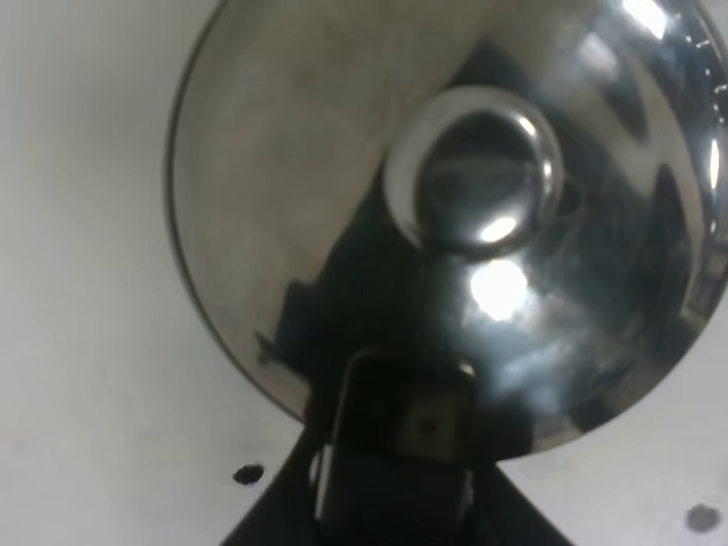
[request] Can you measure pixel [96, 56] to pixel [145, 253] in mm?
[reply] 76 mm
[request] How far from pixel [692, 485] is pixel [671, 420] in mm?
[reply] 25 mm
[request] How far is pixel [125, 209] from where the picture was taken in mm?
[reply] 275 mm
[request] what is distance of pixel [145, 253] to the camera
[mm]
[reply] 278 mm
[request] Please tell me the depth of pixel [0, 377] as seen from the camera. [mm]
[reply] 286 mm
[request] How far into the scene is pixel [1, 217], counting from the camera in mm?
[reply] 274 mm
